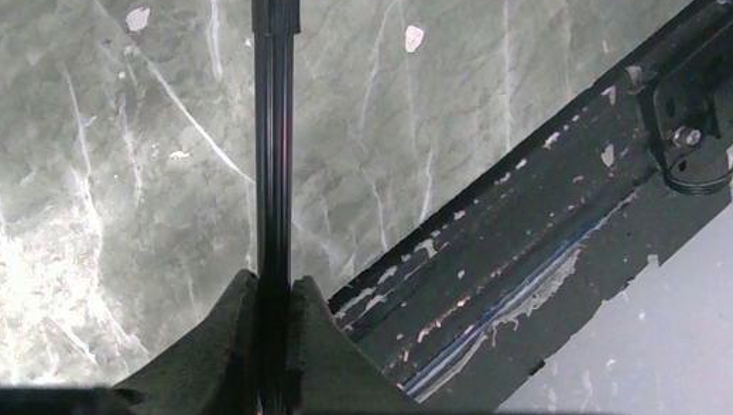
Estimate the camera's range to the spot at pixel x=232, y=51. Report lengths in inches.
8.2
Which is further into the scene, the spot at pixel x=43, y=148 or the spot at pixel x=585, y=400?
spot at pixel x=585, y=400
Compute the depth of the spot at pixel x=161, y=266 in camera coordinates. Report lengths in inches.
8.5
As seen in the photo, which lies farther from the camera: the spot at pixel x=120, y=75 or the spot at pixel x=318, y=7?
spot at pixel x=318, y=7
